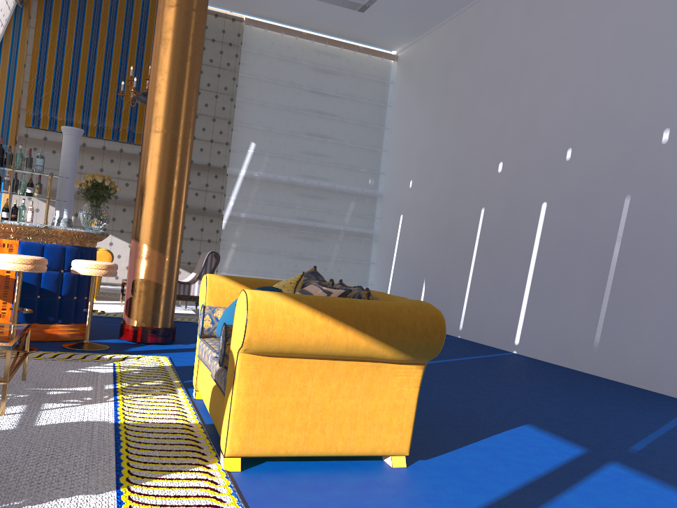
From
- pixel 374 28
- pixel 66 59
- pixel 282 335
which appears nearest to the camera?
pixel 282 335

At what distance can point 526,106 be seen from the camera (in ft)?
30.0

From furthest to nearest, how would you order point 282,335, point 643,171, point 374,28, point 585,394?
1. point 374,28
2. point 643,171
3. point 585,394
4. point 282,335

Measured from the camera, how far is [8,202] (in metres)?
6.73

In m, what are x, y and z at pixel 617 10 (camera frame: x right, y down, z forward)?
(3.45, -3.01, 7.59)

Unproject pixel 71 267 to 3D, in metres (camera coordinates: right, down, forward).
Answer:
(-2.37, 0.13, 5.58)

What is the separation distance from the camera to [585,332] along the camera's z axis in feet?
24.6

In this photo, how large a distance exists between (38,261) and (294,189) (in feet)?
26.9

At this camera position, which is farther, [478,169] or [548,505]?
[478,169]

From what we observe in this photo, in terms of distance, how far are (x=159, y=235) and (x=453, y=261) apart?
582cm

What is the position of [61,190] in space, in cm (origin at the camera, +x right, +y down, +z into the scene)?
(-307, -70, 697)

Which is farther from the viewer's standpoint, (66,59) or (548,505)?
(66,59)

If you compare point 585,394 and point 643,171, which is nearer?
point 585,394

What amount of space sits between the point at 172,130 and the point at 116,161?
20.9ft

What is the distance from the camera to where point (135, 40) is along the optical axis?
11.9 m

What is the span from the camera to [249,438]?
285cm

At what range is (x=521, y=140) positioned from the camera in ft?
30.1

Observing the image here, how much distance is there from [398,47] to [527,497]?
478 inches

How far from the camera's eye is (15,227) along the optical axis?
5526 millimetres

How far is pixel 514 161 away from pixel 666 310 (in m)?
3.55

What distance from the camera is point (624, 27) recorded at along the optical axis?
7457 mm

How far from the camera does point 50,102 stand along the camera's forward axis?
37.6 ft

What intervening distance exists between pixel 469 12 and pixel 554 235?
16.3 ft
